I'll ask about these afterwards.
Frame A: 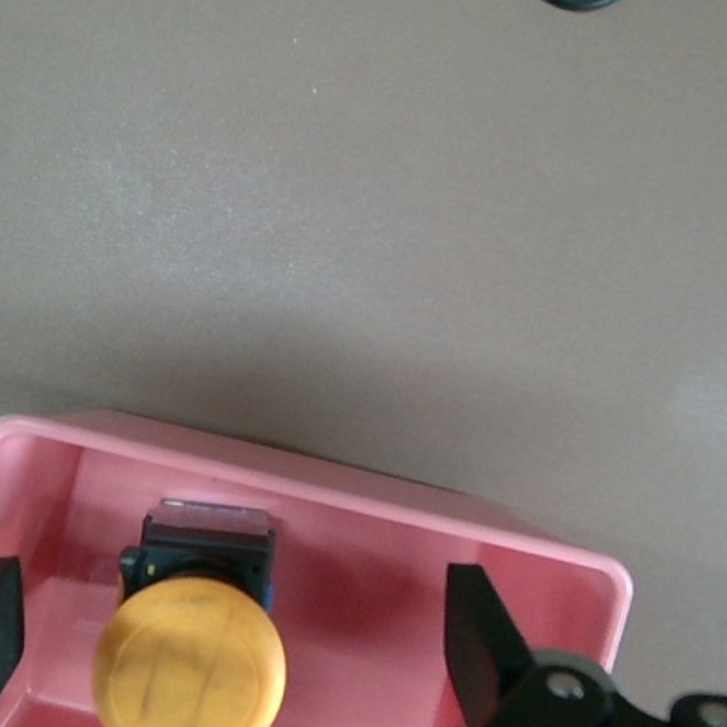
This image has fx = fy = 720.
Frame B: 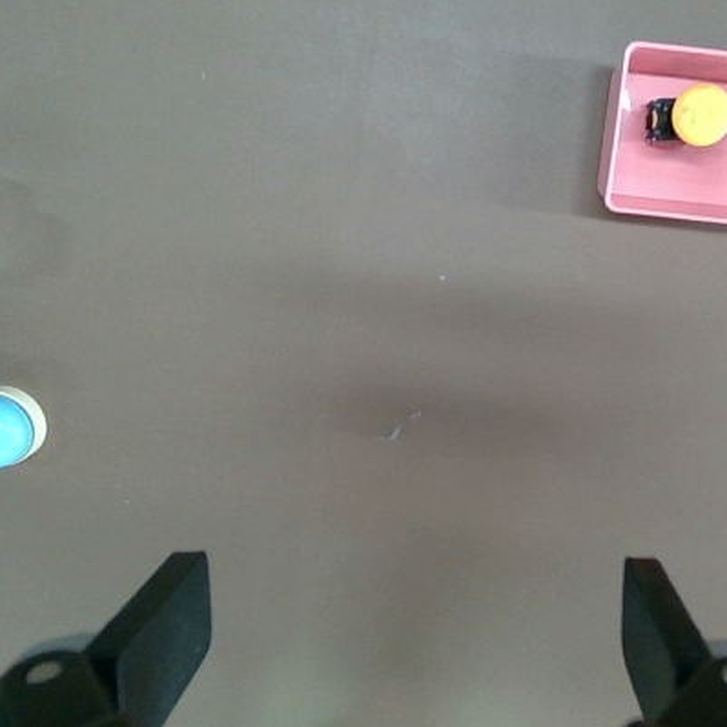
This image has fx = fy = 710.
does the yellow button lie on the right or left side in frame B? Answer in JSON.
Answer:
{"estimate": "right"}
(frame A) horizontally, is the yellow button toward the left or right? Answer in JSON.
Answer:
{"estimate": "left"}
